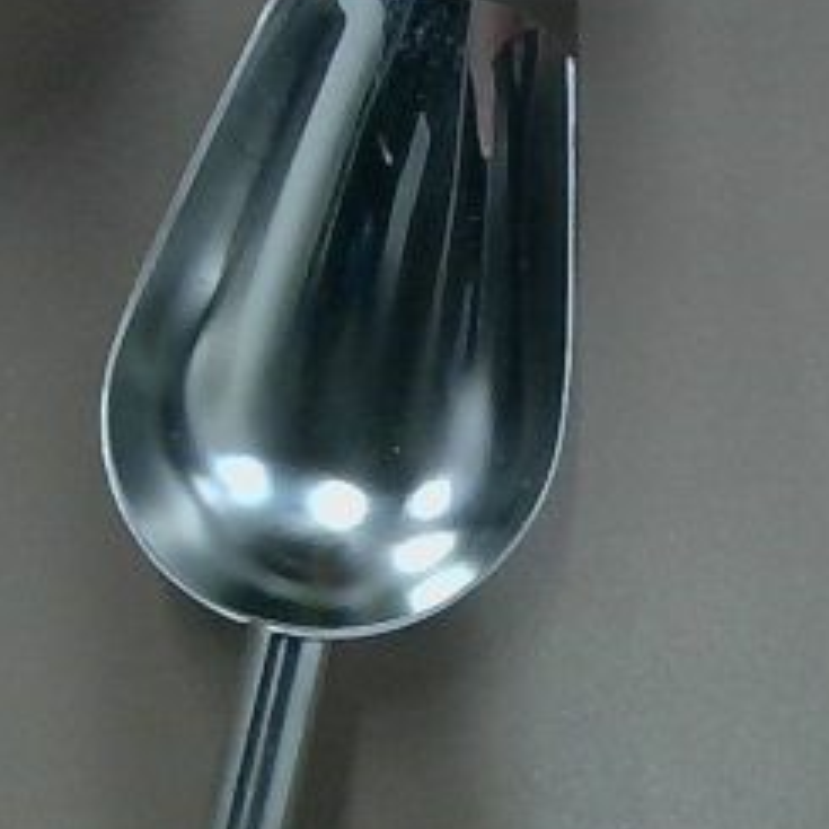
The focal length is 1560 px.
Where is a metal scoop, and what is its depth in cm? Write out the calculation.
Position in the image: (346, 363)
Edge pixels: (122, 520), (510, 552)
Apparent size = sqrt((510 - 122)^2 + (552 - 520)^2) = 389 px
True size ≈ 8.2 cm
Depth = focal length * true size / apparent size = 1560 * 8.2 / 389 = 32.9 cm
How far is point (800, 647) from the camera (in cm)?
37.1
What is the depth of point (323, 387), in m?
0.334
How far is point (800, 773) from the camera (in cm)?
37.3
